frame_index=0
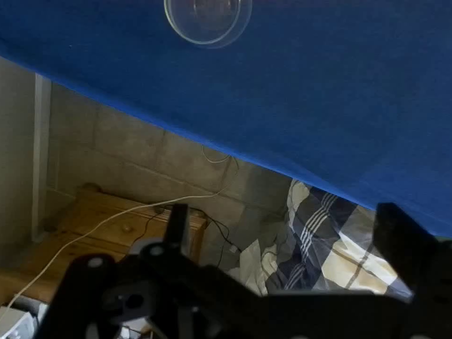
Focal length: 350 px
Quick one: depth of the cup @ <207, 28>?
17.0 inches
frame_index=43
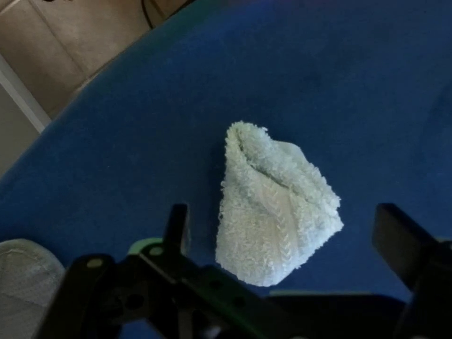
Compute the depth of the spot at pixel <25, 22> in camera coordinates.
44.5 inches
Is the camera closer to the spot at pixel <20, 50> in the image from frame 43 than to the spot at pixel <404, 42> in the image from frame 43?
no
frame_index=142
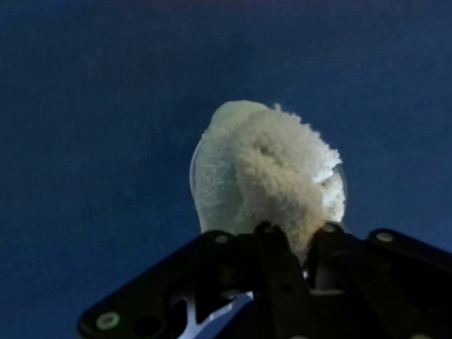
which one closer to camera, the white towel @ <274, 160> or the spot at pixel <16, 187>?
the white towel @ <274, 160>
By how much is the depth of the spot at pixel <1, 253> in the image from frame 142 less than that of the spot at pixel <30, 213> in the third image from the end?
58.7 inches
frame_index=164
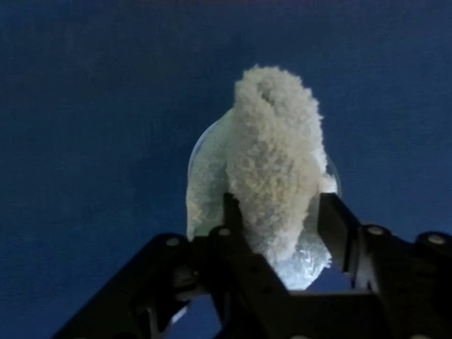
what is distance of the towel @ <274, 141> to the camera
6.3 inches
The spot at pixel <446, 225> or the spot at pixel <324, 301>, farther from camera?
the spot at pixel <446, 225>
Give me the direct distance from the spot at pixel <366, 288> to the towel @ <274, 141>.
2.9 inches
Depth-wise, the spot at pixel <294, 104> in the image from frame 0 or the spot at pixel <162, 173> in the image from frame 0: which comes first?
the spot at pixel <294, 104> in the image from frame 0
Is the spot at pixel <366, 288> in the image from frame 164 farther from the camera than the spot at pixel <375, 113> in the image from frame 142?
no
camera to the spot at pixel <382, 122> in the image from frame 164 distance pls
11.5 inches
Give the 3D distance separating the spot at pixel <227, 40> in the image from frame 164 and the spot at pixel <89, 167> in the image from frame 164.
5.8 inches
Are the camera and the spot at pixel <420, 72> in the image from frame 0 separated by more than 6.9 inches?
yes
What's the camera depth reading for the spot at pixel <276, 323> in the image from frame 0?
2.9 inches
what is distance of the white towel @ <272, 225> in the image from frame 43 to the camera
8.6 inches
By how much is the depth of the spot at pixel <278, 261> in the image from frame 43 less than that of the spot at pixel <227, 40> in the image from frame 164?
1.8 inches
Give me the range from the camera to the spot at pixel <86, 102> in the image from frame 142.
10.3 inches
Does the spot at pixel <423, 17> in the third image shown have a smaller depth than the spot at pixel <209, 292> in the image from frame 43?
no
